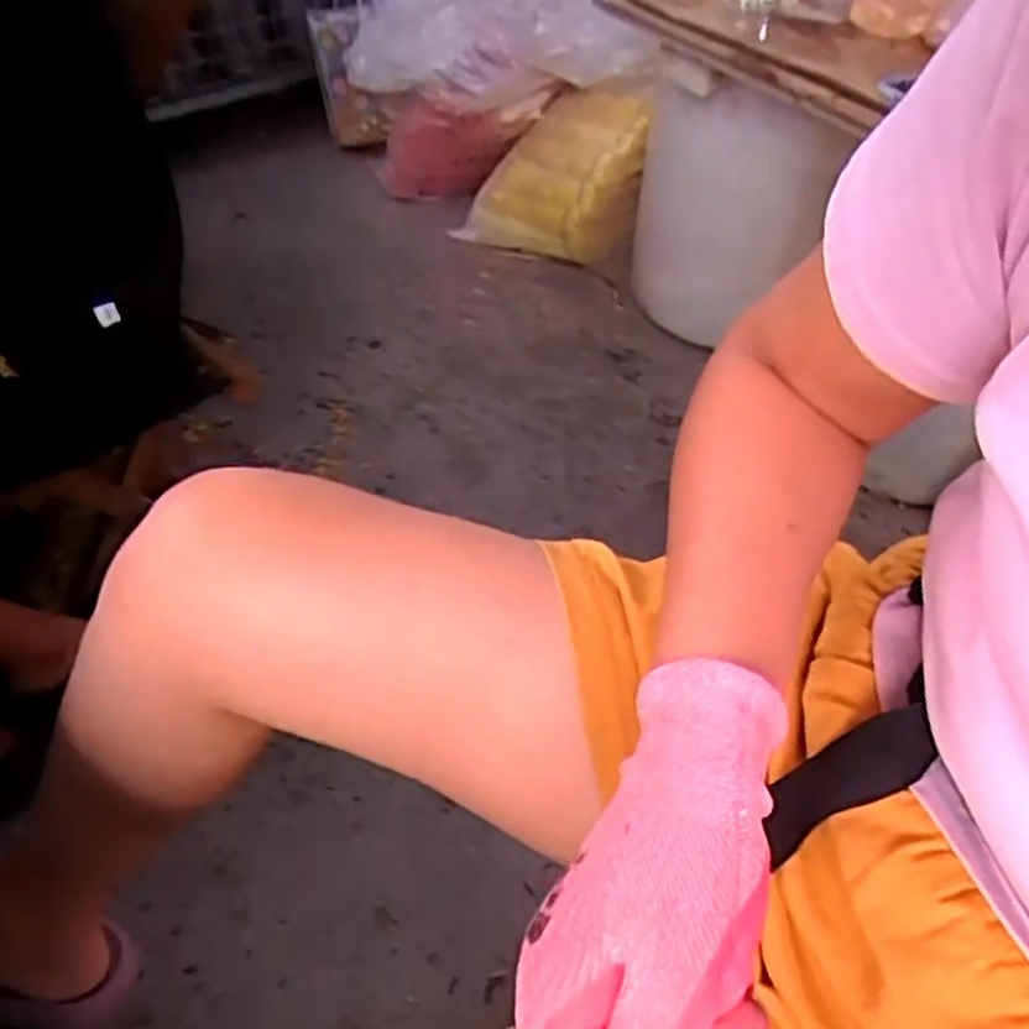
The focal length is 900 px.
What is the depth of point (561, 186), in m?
1.44
